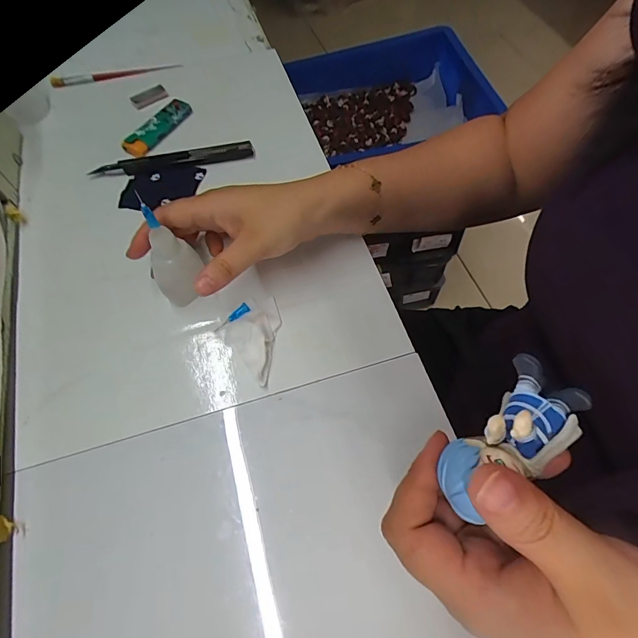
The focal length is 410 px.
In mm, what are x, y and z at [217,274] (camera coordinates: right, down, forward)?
(-66, -29, 267)

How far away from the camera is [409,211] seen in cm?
32.6

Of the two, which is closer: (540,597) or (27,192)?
(540,597)

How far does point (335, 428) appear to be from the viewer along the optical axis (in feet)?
0.878

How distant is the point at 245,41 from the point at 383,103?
0.670 meters

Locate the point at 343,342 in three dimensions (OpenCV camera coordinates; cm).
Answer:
(1.8, 1.7, 29.8)

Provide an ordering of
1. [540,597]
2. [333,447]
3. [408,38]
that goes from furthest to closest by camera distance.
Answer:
[408,38]
[333,447]
[540,597]

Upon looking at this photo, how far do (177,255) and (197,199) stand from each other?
4.0 cm

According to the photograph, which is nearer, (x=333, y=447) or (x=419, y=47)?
(x=333, y=447)

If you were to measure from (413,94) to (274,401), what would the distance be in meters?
1.072

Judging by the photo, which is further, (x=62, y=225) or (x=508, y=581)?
(x=62, y=225)

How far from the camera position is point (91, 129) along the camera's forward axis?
15.91 inches

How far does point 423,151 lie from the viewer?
33.0cm

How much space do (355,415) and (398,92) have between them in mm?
1070

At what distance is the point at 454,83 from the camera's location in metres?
1.021

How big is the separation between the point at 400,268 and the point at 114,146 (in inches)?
29.06

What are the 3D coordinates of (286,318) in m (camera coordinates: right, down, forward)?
(-0.024, 0.000, 0.304)

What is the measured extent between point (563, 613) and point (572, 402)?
0.228ft

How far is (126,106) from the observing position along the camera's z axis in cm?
41.4

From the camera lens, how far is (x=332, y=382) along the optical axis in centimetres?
28.3

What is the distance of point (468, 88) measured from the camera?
93.5 cm

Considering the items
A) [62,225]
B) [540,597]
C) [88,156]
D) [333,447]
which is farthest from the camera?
[88,156]

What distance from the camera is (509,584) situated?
12.8 centimetres
